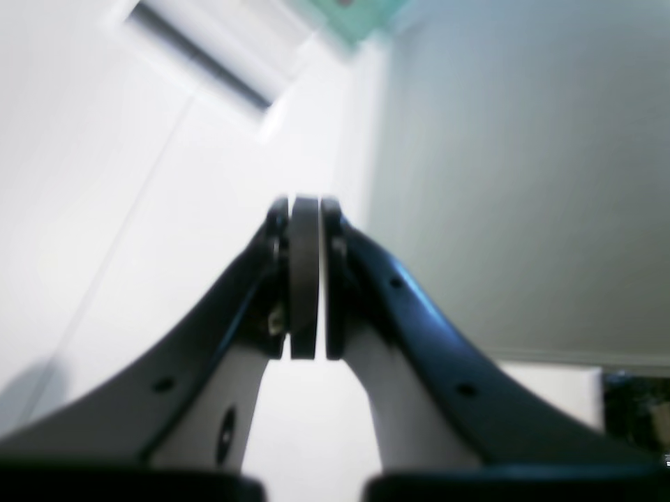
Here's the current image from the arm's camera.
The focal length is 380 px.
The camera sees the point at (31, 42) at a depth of 37.8 cm.
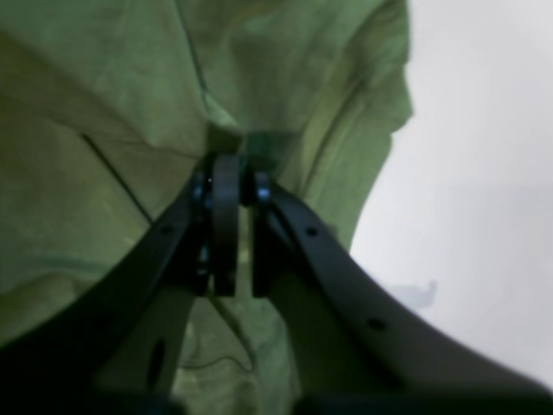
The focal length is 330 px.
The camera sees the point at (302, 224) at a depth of 8.5 cm.
